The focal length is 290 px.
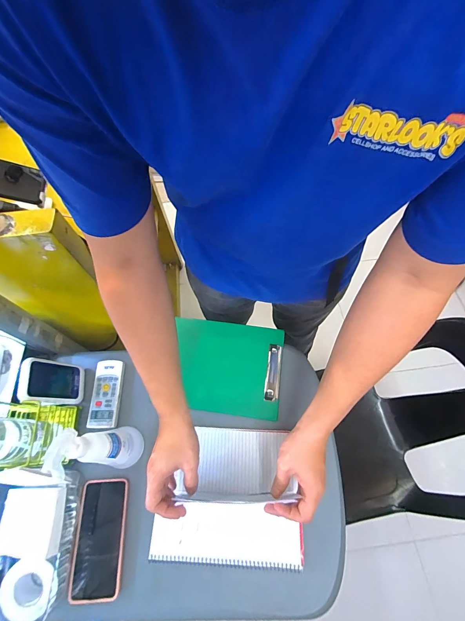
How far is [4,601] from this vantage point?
401 millimetres

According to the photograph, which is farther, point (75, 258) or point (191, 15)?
point (75, 258)

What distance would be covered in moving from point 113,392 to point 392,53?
613mm

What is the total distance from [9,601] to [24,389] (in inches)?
11.36

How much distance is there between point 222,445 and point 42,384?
34.8cm

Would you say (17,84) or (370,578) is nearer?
(17,84)

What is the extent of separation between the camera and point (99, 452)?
1.365ft

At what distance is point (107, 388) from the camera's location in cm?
58.5

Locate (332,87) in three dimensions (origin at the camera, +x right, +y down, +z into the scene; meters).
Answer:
(0.062, -0.138, 0.179)

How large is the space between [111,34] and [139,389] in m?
0.544

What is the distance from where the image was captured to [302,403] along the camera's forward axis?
59.3 cm

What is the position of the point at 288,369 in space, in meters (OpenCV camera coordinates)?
(0.118, 0.125, 0.610)

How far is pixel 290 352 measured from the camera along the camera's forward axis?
0.621 metres

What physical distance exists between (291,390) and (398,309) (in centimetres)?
31.8

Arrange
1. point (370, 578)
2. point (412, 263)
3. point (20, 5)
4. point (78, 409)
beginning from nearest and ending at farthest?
point (20, 5)
point (412, 263)
point (78, 409)
point (370, 578)

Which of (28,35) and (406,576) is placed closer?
(28,35)

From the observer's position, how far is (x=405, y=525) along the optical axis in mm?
1061

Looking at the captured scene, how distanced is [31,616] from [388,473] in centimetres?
75.8

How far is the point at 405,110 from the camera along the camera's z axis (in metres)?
0.185

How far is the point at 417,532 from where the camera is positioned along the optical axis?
3.385ft

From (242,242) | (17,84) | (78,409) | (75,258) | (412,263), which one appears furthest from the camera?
(78,409)

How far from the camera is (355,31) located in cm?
15.4

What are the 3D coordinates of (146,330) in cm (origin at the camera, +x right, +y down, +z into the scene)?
(-11.8, 2.8, 39.5)
